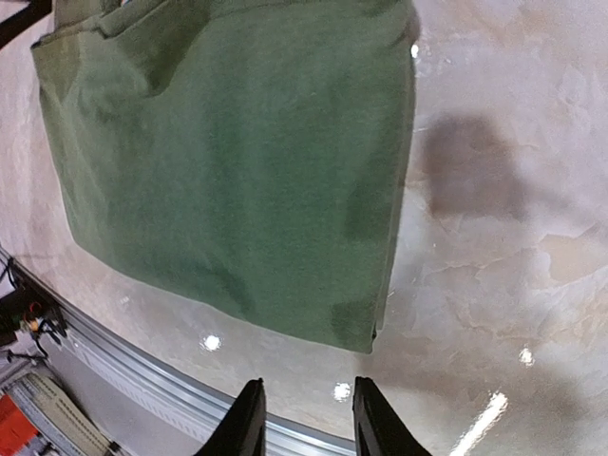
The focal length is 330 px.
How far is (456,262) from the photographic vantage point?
0.14 meters

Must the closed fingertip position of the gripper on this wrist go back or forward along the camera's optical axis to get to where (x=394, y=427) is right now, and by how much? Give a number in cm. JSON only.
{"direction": "back", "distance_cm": 3.0}

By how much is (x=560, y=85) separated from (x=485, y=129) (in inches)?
1.64

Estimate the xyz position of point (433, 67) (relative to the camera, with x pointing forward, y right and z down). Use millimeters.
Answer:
(118, 54, -67)

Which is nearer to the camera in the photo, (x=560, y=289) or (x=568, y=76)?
(x=568, y=76)

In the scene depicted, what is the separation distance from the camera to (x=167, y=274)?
0.642 ft

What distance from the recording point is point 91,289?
29.5cm

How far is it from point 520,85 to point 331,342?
15.4 cm

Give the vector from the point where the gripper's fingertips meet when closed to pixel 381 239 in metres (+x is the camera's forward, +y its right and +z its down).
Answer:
(0.044, 0.031, -0.047)

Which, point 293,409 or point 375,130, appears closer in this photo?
point 375,130

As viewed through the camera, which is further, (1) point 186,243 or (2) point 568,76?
(1) point 186,243

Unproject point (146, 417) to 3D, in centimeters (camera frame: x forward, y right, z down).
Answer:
(38.3, -23.5, 28.2)

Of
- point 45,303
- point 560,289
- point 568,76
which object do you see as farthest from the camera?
point 45,303

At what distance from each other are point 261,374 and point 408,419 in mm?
114

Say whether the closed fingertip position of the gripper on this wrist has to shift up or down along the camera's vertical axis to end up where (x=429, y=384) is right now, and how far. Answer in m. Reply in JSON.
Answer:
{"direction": "down", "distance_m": 0.045}

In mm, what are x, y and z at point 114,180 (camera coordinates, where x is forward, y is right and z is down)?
(190, -128, -31)

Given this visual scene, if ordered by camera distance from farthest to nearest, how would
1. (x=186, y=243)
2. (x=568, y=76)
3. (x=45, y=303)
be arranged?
(x=45, y=303), (x=186, y=243), (x=568, y=76)

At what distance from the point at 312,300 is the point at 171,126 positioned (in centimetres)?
12.0

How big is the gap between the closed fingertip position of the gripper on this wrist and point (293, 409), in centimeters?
16.9

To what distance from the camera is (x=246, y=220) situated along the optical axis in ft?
0.52

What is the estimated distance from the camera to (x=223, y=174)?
15.6cm

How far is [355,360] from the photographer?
18.9 centimetres

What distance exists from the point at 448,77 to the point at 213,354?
0.816 feet

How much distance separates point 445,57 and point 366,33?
0.04 meters

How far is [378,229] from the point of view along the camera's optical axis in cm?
13.6

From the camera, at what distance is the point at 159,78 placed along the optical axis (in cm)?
14.6

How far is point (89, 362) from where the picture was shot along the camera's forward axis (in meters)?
0.39
